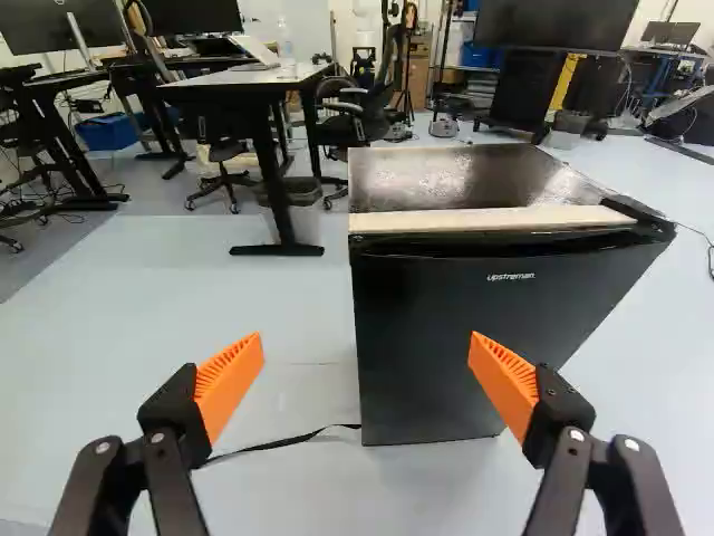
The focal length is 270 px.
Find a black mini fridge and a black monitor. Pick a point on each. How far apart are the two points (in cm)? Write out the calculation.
Black mini fridge: pixel (494, 240), depth ~ 37.2 cm
Black monitor: pixel (569, 25), depth ~ 267.5 cm
Offset in the image plane ~ 327.0 cm
Depth offset = 267.5 - 37.2 = 230.3 cm
Total distance = sqrt(offset in the image plane**2 + depth offset**2) = sqrt(327.0**2 + 230.3**2) = 400.0 cm
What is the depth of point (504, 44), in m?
3.04
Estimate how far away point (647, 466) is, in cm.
8.9
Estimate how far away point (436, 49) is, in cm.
388.4
